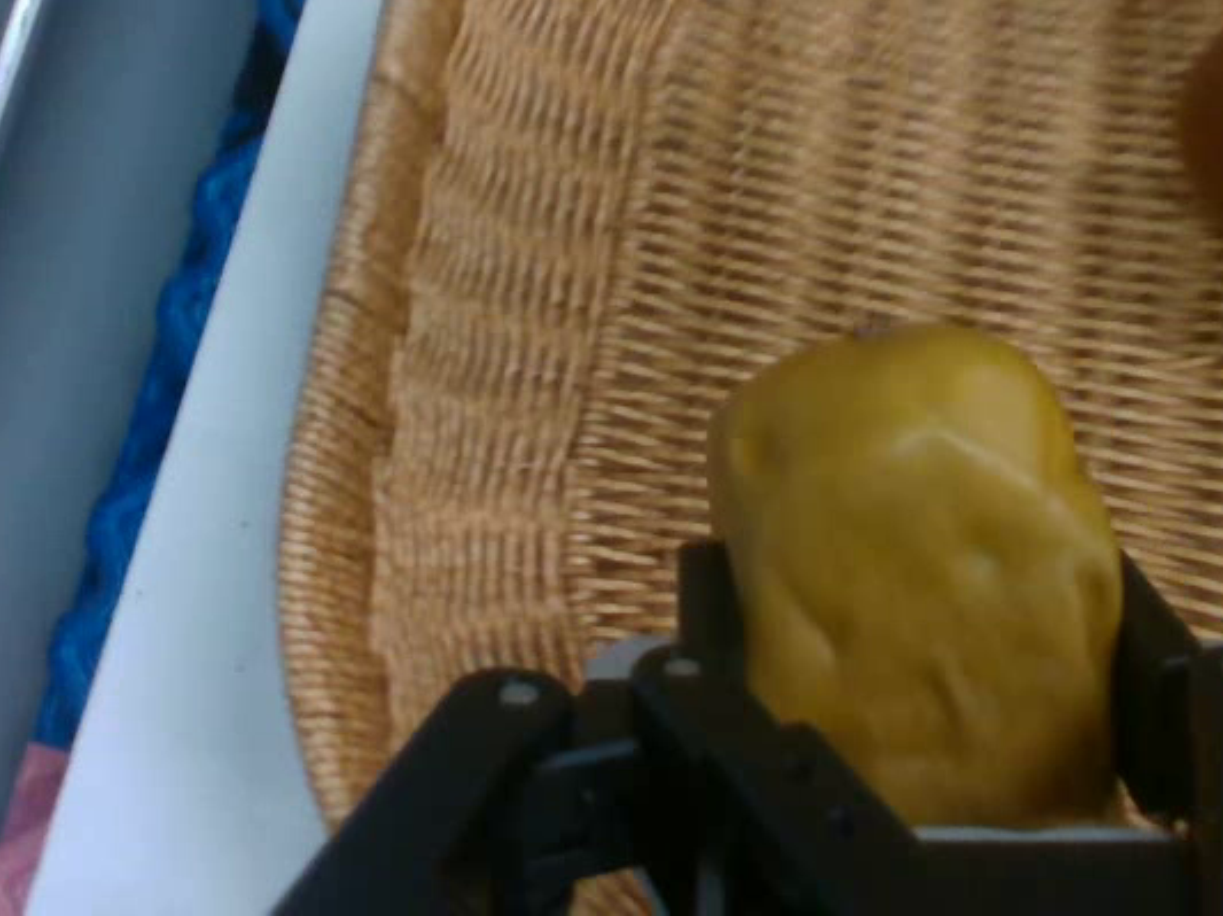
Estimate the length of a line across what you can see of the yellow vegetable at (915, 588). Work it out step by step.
Real span ≈ 4.2 cm
Edge pixels: (745, 619), (1116, 553)
Apparent span = √((1116 − 745)² + (619 − 553)²) = 377 px
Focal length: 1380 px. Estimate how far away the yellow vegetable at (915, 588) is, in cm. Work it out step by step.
Distance = focal length × real span ÷ apparent span = 1380 × 4.2 ÷ 377 = 15.4 cm
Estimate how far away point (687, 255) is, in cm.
34.4
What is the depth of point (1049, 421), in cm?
16.2
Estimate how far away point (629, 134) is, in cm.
35.0
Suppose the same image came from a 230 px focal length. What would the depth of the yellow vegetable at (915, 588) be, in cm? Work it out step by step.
Distance = focal length × real span ÷ apparent span = 230 × 4.2 ÷ 377 = 2.6 cm
